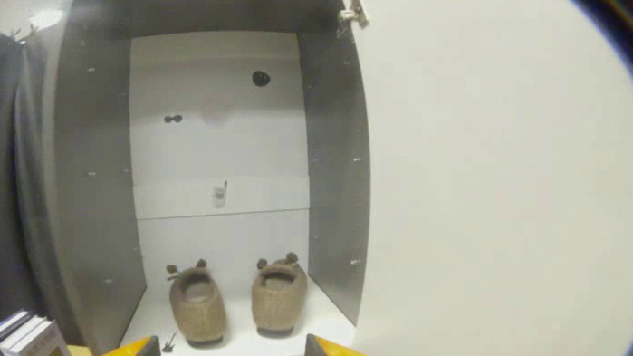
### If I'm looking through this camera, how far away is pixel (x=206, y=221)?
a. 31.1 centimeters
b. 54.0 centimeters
b

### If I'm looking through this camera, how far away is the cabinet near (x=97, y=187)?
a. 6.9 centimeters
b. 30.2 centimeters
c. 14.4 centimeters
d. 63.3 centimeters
b

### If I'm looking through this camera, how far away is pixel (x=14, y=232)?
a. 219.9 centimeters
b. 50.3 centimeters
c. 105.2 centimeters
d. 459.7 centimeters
b

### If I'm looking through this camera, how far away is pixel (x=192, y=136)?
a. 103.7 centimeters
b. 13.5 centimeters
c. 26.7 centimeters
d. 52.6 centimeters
d

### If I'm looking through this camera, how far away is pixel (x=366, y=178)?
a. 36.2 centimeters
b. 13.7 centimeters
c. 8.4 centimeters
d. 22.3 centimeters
a

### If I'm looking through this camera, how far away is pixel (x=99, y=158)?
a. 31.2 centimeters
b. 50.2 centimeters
a

